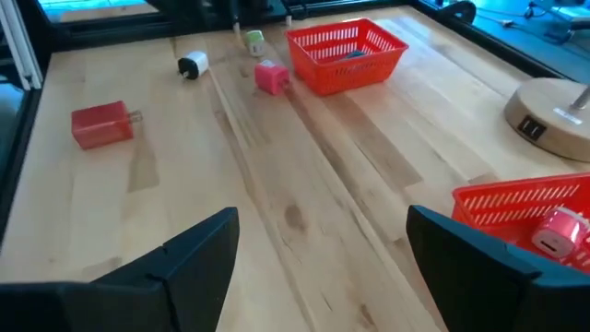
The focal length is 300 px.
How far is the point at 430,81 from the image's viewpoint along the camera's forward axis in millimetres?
474

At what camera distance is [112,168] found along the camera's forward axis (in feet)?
1.066

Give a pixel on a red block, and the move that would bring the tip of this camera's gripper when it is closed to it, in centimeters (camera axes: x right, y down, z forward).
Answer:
(102,124), offset (-23.6, -6.5, 22.5)

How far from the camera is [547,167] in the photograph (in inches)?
13.86

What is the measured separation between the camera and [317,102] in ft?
1.386

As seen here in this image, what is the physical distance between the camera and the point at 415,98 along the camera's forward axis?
0.441m

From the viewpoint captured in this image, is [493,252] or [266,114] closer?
[493,252]

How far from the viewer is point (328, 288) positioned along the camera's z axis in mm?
246

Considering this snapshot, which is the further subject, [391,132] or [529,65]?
[529,65]

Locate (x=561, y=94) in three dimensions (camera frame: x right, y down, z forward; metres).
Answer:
(0.353, -0.097, 0.399)

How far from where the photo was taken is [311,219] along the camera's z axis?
29.2cm

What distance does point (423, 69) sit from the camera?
50.0 cm

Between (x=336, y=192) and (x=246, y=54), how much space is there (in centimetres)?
32.0

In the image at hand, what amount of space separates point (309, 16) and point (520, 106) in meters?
0.431

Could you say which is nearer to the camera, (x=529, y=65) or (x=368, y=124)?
(x=368, y=124)

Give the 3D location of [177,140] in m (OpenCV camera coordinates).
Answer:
(-0.150, -0.031, 0.360)

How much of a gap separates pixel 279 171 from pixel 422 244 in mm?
246

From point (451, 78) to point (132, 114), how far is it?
18.92 inches
